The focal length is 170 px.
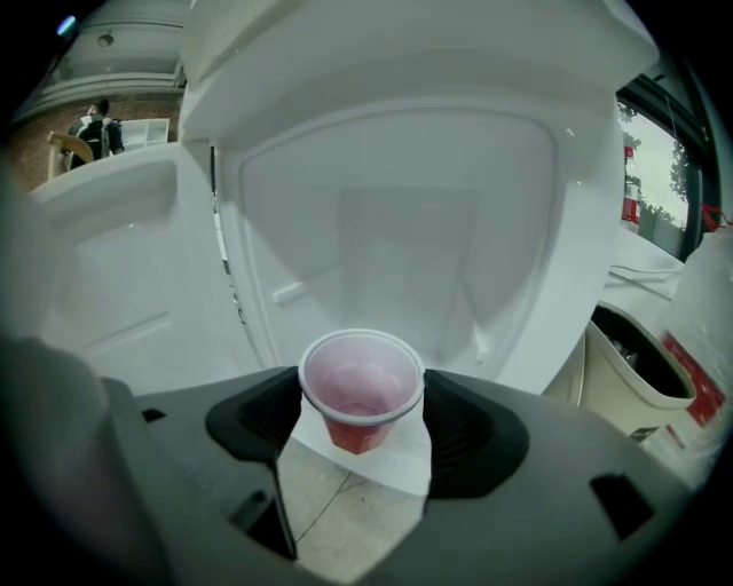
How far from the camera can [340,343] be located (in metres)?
0.097

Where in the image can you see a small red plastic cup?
[360, 401]

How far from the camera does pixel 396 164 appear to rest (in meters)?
0.190

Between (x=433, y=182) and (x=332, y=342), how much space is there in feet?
0.700

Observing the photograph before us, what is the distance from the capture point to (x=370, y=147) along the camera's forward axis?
18.7 centimetres

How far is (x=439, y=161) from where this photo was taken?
173 mm

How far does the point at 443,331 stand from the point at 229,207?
337 millimetres

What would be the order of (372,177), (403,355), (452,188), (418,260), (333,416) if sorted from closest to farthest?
1. (333,416)
2. (403,355)
3. (452,188)
4. (372,177)
5. (418,260)

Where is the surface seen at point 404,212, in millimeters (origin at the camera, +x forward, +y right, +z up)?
(219, 52, 103)

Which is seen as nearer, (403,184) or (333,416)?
(333,416)

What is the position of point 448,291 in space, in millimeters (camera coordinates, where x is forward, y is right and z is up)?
(244, 123, -4)

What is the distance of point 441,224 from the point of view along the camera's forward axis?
0.683ft

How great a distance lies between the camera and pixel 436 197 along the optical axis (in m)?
0.195

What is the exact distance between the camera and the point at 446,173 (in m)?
0.176

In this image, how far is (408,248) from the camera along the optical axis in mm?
241

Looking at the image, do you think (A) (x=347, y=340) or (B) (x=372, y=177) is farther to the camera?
(B) (x=372, y=177)

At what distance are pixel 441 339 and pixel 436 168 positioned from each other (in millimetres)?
261

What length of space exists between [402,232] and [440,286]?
97 mm
